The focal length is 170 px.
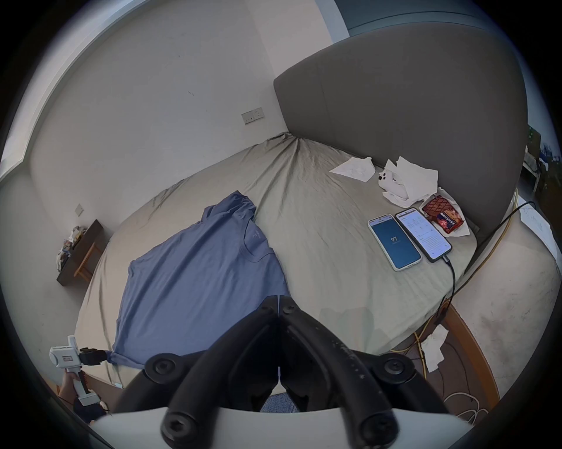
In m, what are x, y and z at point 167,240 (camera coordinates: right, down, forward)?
(-0.486, 0.068, 0.606)

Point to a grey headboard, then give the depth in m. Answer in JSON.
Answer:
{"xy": [395, 106], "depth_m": 0.311}

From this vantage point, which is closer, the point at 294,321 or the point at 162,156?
the point at 294,321

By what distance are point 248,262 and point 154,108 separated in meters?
1.451

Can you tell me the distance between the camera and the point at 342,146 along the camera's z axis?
27.65 inches

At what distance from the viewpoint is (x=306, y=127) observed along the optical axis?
93.8 centimetres

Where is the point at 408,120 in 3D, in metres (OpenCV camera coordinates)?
(0.343, -0.281, 0.302)

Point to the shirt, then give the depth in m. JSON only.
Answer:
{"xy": [194, 282], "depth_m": 0.402}

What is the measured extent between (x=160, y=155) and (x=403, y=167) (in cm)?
161.0

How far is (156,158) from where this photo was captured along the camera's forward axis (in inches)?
42.68

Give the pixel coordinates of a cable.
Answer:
(454, 283)

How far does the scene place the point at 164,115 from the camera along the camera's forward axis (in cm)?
91.7

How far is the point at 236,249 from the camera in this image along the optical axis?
1.468 ft

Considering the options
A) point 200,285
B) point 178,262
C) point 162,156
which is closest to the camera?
point 200,285

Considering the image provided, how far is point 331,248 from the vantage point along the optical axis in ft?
1.192

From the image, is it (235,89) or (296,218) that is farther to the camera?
(235,89)

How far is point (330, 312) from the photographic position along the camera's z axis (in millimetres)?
265

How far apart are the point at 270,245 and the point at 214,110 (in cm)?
125.1

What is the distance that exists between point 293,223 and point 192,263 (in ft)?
1.081

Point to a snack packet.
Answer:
(443, 217)

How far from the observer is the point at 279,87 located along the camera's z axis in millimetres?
939
